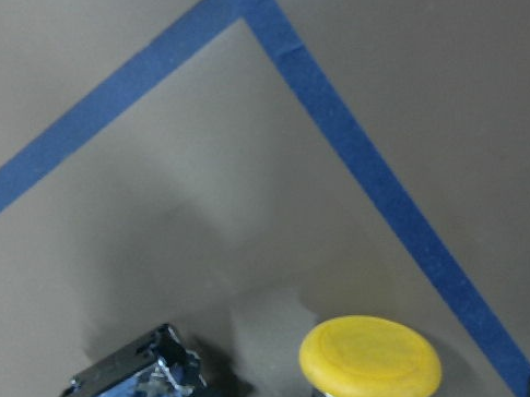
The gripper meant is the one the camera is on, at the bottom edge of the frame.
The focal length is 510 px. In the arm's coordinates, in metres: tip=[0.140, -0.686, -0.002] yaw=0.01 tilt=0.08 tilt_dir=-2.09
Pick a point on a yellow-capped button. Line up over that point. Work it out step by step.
Yellow-capped button: pixel (371, 360)
Where the gripper would land: (367, 390)
Gap right in the picture ≈ 0.000 m
Gap up in the picture ≈ 0.021 m
Picture right, in the arm's axes = (cos(yaw), sin(yaw)) = (cos(0.01), sin(0.01)) = (1.000, 0.010)
Picture up, in the arm's axes = (-sin(yaw), cos(yaw)) = (-0.010, 1.000)
Move = gap right × picture right + gap up × picture up = 0.000 × (1.000, 0.010) + 0.021 × (-0.010, 1.000) = (0.000, 0.021) m
Goal = tip + move = (0.140, -0.686) + (0.000, 0.021) = (0.140, -0.665) m
Distance to move = √(0.000² + 0.021²) = 0.021 m
Already lined up (within 0.02 m)? 0.021 ≥ 0.02, so no
